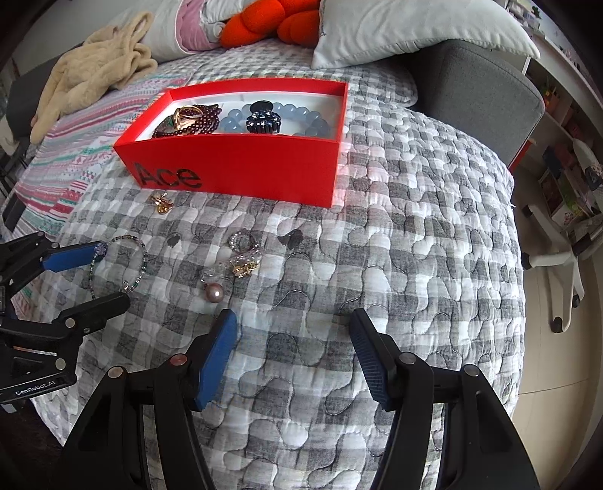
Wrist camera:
Need depth of the point at <249, 167> from the camera.
Options: 0.21 meters | 0.14 meters
Answer: 0.14 meters
How far would I have to move to get from the point at <247, 348> to the pearl drop located at <212, 292> in a straight line?
Options: 0.04 meters | 0.07 meters | 0.02 meters
Answer: 0.04 meters
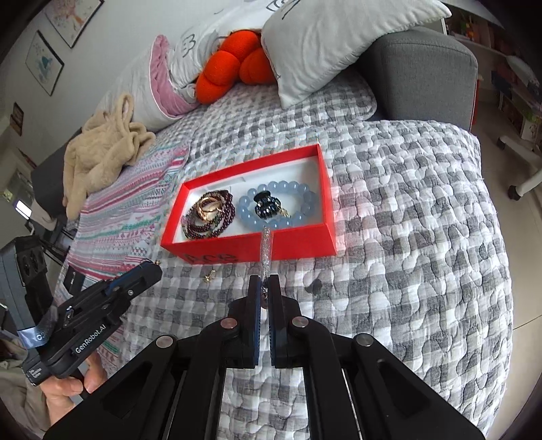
Need depth of the point at <293, 347> from the camera.
Options: 0.13 meters | 0.47 meters | 0.07 meters | 0.25 meters
Answer: 0.07 meters
How far would I have to move to get from the red box located at <298, 242> to the quilt located at <406, 237> in a straight line?
Options: 0.10 meters | 0.05 meters
Answer: 0.10 meters
